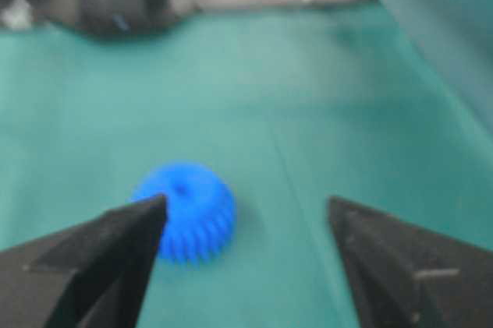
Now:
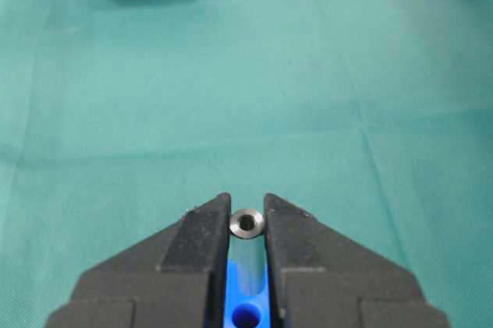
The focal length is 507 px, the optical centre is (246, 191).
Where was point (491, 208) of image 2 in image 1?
[346, 142]
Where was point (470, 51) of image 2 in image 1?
[341, 59]
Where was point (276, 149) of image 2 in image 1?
[205, 115]
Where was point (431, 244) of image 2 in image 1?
[306, 162]
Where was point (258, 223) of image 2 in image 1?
moved
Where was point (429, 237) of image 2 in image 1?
[305, 158]
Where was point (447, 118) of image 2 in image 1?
[322, 96]
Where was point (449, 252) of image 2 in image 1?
[318, 165]
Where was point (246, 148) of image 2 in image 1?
[185, 115]
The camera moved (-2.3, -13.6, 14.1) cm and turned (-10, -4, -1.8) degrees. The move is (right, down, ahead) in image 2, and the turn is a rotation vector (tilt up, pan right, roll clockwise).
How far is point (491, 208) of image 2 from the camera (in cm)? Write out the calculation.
Match in image 1: (346, 142)
Lens distortion: small
Without the rotation = (346, 142) rotated by (10, 4, 1.8) degrees = (390, 53)
Shift in y = 53 - 208 = -155 px
Pixels from centre = 53 - 191 = -138 px
Depth = (focal length * move down - pixels from centre * move ahead) / shift = (507 * (-13.6) - (-138) * 14.1) / (-155) = (-6895.2 - (-1945.8)) / (-155) = -4949.4 / (-155) = 31.9 cm
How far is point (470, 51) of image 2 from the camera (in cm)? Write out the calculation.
Match in image 1: (341, 59)
Lens distortion: small
Without the rotation = (341, 59) rotated by (10, 4, 1.8) degrees = (392, -40)
Shift in y = -40 - 51 = -91 px
Pixels from centre = -40 - 191 = -231 px
Depth = (focal length * move down - pixels from centre * move ahead) / shift = (507 * (-13.6) - (-231) * 14.1) / (-91) = (-6895.2 - (-3257.1)) / (-91) = -3638.1 / (-91) = 40.0 cm
